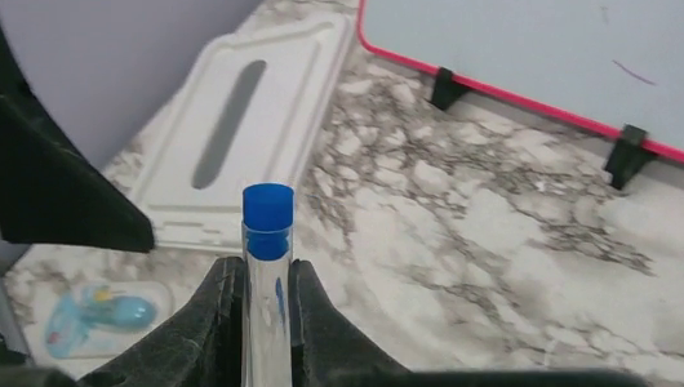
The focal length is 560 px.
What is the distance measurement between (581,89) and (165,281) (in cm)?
37.9

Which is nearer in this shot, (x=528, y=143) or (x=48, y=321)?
(x=528, y=143)

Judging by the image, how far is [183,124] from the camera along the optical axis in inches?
24.37

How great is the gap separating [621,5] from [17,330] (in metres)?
0.620

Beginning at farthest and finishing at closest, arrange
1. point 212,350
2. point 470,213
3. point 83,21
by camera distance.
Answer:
point 83,21, point 470,213, point 212,350

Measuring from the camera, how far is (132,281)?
0.533 meters

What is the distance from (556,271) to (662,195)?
0.080m

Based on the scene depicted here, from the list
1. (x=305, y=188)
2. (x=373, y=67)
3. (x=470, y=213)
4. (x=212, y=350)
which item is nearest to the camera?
(x=212, y=350)

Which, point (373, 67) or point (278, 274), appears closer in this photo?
point (278, 274)

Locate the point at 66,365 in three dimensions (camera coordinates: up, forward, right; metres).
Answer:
(-0.164, 0.508, -0.263)

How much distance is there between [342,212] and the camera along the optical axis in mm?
468

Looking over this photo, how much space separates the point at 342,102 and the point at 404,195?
5.46 inches

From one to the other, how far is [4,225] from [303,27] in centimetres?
45.4

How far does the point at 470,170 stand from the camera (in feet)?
1.434

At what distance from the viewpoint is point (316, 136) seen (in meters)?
0.529

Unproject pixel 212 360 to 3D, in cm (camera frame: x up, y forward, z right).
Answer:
(-2.5, 8.2, -1.9)

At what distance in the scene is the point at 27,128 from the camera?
0.201 m

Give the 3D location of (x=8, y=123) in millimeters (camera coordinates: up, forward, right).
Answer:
(27, 202, -127)

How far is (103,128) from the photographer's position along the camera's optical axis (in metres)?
0.701

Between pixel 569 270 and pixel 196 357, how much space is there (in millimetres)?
327

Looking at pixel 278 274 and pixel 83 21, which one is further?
pixel 83 21

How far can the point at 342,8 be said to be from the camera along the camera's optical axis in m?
0.632

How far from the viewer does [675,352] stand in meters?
0.314
